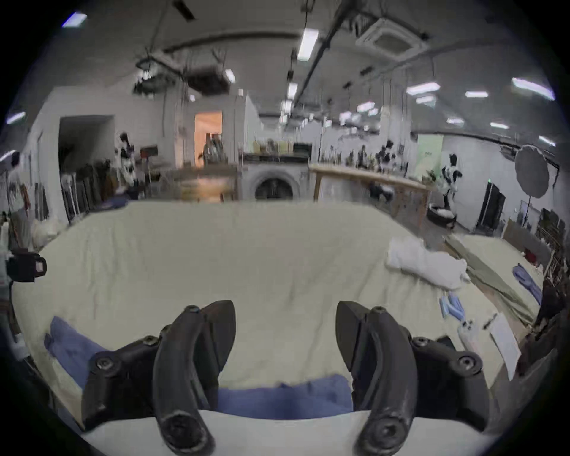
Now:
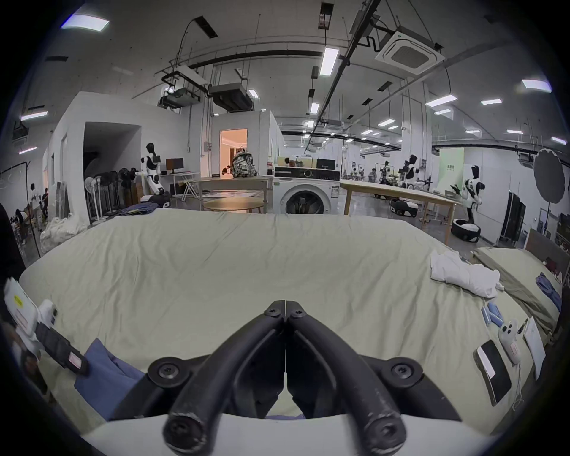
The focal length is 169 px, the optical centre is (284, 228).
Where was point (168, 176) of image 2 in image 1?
[142, 165]
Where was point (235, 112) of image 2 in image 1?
[211, 95]
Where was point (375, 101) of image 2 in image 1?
[355, 85]
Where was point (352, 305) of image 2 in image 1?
[295, 291]
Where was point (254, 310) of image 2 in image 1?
[207, 297]
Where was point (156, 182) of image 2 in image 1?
[130, 173]
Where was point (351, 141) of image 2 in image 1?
[329, 124]
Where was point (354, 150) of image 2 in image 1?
[332, 134]
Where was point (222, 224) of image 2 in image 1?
[188, 215]
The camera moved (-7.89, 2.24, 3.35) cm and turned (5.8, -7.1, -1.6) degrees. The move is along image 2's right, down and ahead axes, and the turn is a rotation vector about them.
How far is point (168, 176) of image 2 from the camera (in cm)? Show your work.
Match in image 1: (142, 165)
Lens distortion: too large to triangulate
Depth ≈ 450.7 cm
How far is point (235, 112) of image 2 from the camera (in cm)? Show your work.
Match in image 1: (211, 95)
Lens distortion: too large to triangulate
Depth ≈ 534.4 cm
